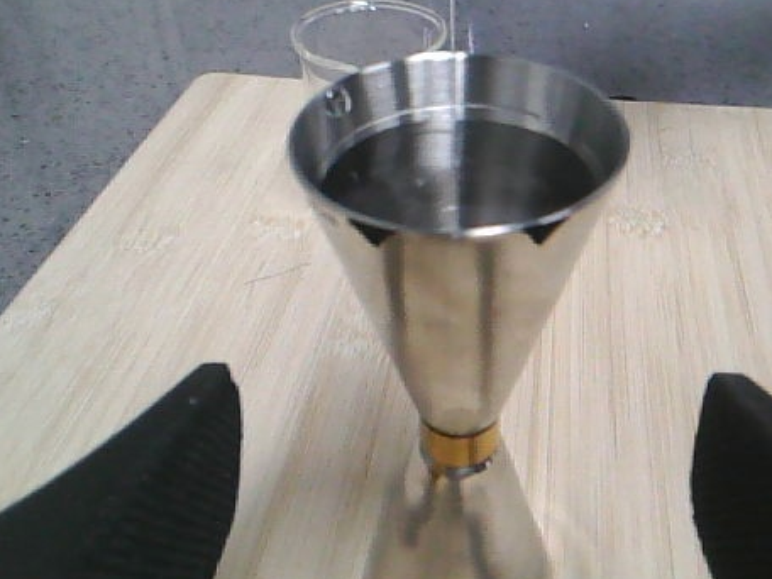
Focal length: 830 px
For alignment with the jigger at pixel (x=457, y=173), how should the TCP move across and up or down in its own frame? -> Left 0.2 centimetres and up 2.7 centimetres.
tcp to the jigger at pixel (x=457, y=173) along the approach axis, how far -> 3.1 centimetres.
